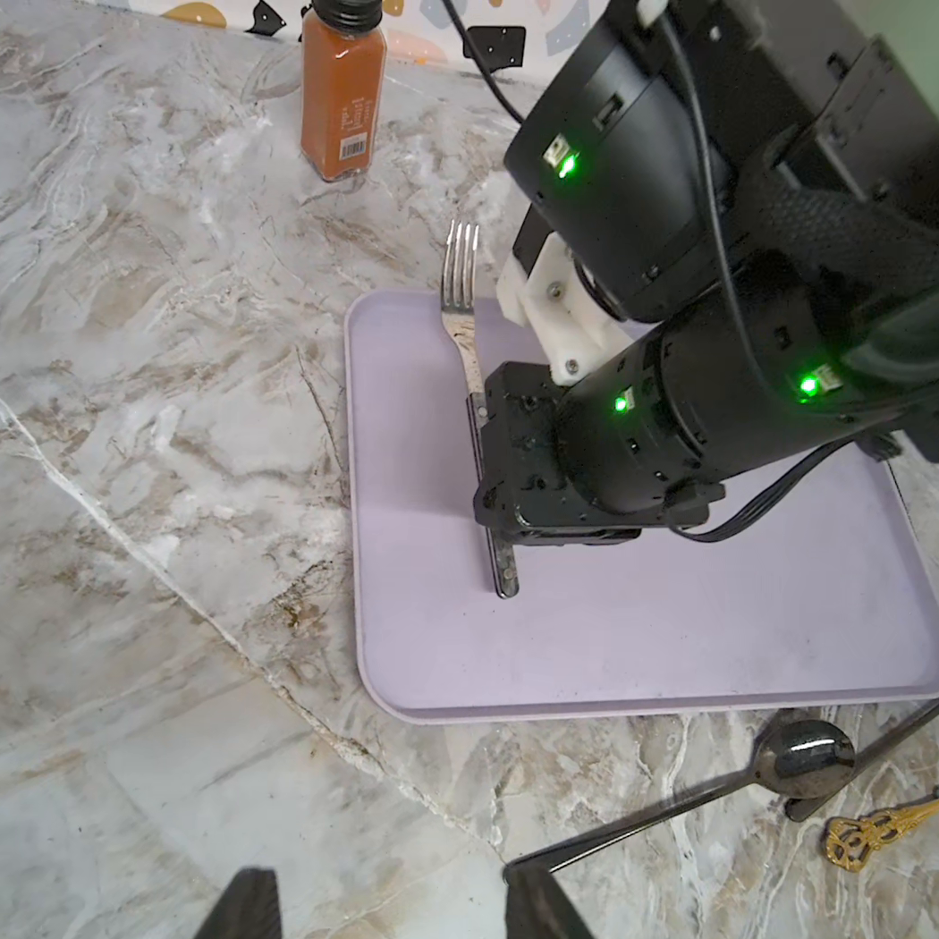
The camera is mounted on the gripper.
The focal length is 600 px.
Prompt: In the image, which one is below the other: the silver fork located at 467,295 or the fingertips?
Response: The fingertips.

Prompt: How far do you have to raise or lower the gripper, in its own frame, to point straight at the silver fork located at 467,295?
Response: Up 4.7cm.

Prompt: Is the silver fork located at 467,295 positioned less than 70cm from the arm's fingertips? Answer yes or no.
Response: Yes.

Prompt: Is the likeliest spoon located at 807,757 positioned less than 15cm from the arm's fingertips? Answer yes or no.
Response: No.

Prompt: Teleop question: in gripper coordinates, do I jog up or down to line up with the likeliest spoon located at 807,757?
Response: Down.

